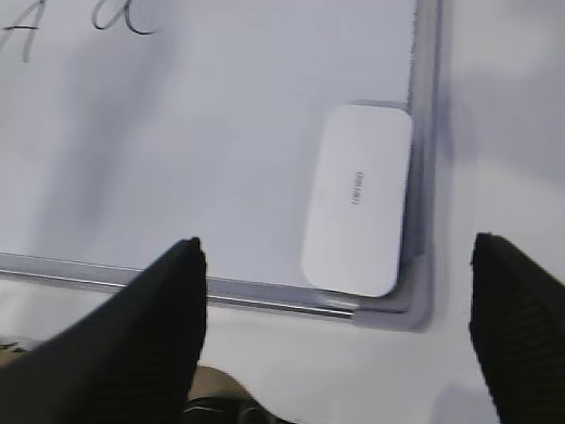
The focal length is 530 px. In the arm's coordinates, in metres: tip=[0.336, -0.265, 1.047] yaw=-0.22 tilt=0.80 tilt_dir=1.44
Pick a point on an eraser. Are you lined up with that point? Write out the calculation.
Eraser: pixel (358, 197)
Where the gripper would land if lowered straight down: (365, 329)
Offset right in the image ≈ -0.002 m
Offset up in the image ≈ 0.076 m
Image right, in the arm's axes = (cos(yaw), sin(yaw)) = (cos(-0.22), sin(-0.22)) = (0.976, -0.218)
Image up, in the arm's axes = (-sin(yaw), cos(yaw)) = (0.218, 0.976)
Move = offset right × image right + offset up × image up = -0.002 × (0.976, -0.218) + 0.076 × (0.218, 0.976) = (0.015, 0.075) m
Target = tip + move = (0.336, -0.265) + (0.015, 0.075) = (0.351, -0.190) m
Distance to move = √(0.015² + 0.075²) = 0.076 m
Lined up (within 0.02 m)? 0.076 ≥ 0.02, so no
